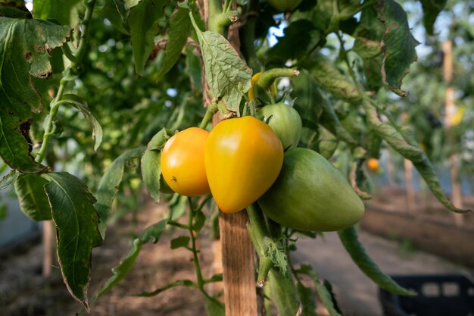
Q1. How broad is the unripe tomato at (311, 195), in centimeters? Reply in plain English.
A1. The true width of the unripe tomato at (311, 195) is 6.1 cm.

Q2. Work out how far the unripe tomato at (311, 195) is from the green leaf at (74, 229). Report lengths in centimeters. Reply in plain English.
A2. The vector from the unripe tomato at (311, 195) to the green leaf at (74, 229) has a length of 21.3 cm.

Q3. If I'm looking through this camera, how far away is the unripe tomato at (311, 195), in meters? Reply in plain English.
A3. Measured from the camera, the unripe tomato at (311, 195) is 0.473 m away.

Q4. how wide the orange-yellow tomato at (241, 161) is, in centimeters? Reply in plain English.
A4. Side to side, the width of the orange-yellow tomato at (241, 161) is about 6.0 cm.

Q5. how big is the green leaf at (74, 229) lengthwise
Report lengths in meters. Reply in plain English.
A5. Physically, the green leaf at (74, 229) is about 0.124 m in length.

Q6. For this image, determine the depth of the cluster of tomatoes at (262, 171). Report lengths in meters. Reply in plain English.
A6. From the lens, the cluster of tomatoes at (262, 171) is about 0.463 m away.

